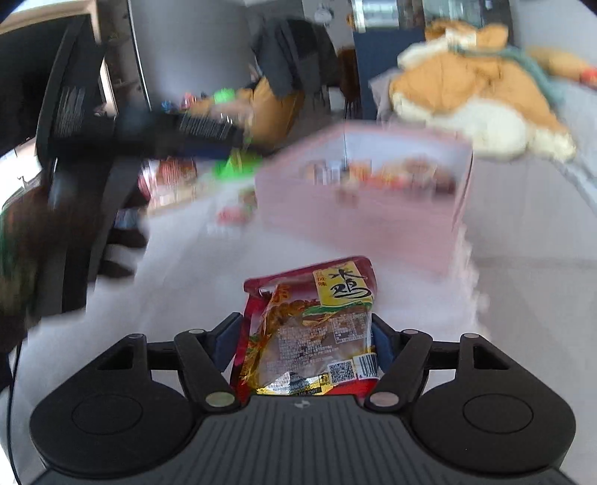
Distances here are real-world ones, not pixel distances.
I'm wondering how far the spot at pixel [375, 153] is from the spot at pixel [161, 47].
3.392m

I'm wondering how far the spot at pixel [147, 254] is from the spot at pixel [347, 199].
0.244m

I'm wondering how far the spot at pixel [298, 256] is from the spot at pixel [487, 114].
0.709m

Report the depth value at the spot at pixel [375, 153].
0.380m

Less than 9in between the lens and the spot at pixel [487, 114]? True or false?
false

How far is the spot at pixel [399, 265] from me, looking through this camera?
0.231m

